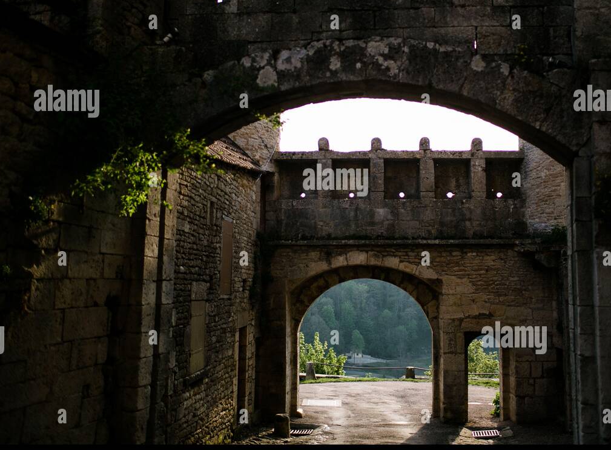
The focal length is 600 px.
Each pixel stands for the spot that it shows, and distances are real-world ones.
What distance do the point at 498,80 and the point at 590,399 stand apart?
99.2 inches

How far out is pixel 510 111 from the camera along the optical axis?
4.69m

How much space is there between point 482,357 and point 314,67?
2551 centimetres

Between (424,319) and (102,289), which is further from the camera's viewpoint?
(424,319)

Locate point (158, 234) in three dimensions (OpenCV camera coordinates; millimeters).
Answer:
(-1297, 81, 5396)

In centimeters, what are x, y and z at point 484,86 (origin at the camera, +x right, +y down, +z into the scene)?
(144, -111, 475)

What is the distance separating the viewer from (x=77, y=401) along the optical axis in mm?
4464

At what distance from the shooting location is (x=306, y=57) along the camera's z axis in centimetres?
496

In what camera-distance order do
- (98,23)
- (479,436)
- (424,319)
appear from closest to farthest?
1. (98,23)
2. (479,436)
3. (424,319)

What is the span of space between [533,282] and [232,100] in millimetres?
9709

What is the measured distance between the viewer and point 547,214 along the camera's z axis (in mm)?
12194

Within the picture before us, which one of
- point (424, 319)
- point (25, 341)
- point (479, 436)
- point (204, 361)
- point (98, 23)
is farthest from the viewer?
point (424, 319)

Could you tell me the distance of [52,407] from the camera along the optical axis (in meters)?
4.18

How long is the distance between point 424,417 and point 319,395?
4347 mm

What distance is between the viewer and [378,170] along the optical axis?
13406mm

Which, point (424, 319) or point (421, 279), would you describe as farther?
point (424, 319)

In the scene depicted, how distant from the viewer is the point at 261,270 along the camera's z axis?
13.2m

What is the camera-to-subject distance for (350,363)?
53155 millimetres

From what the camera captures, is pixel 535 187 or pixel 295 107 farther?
pixel 535 187

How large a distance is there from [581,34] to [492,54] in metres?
0.69

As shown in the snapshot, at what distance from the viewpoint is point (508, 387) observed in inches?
499

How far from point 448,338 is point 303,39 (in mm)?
9328

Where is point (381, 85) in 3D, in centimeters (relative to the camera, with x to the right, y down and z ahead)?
(63, -117, 498)
